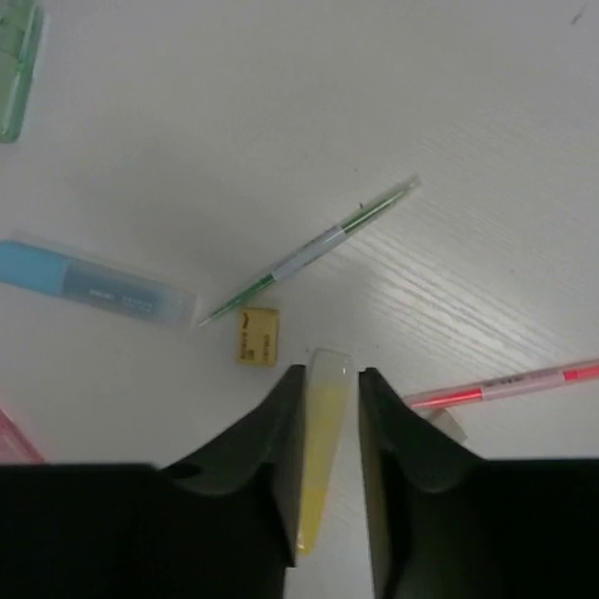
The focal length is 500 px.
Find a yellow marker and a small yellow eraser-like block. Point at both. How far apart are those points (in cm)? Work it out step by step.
Yellow marker: pixel (322, 436), depth ≈ 28.9 cm
Small yellow eraser-like block: pixel (258, 335), depth ≈ 28.1 cm
Gap across the image ≈ 6.9 cm
Depth gap = 28.9 − 28.1 = 0.8 cm
Total distance = √(gap across the image² + depth gap²) = √(6.9² + 0.8²) = 6.9 cm
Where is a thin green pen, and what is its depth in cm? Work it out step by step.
Pixel: (313, 246)
Edge pixels: (203, 324), (417, 179)
Apparent size = √((417 − 203)² + (324 − 179)²) = 258 px
True size ≈ 15.1 cm
Depth = focal length × true size / apparent size = 500 × 15.1 / 258 = 29.3 cm
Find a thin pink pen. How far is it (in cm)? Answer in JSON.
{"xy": [526, 383], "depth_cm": 28.6}
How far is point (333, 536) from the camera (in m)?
0.297
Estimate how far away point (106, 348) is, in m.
0.295
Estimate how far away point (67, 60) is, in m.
0.288
